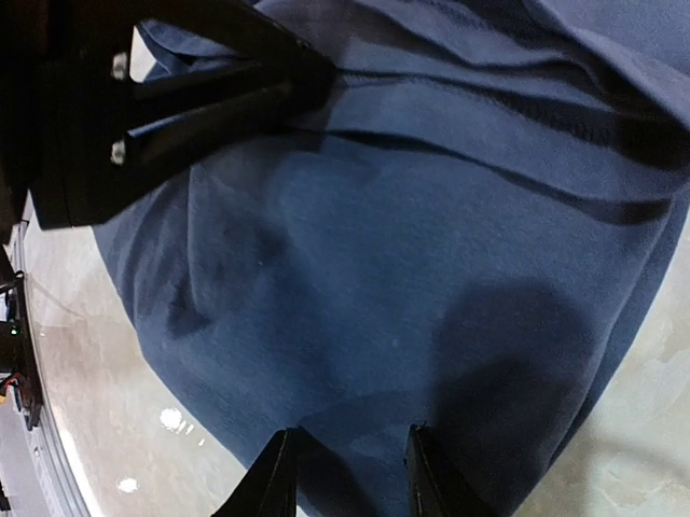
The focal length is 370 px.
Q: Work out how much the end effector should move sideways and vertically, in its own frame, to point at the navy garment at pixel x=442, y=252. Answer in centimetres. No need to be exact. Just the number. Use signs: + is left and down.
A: -2, -5
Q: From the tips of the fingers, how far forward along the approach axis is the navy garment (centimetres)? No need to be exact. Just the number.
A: 2
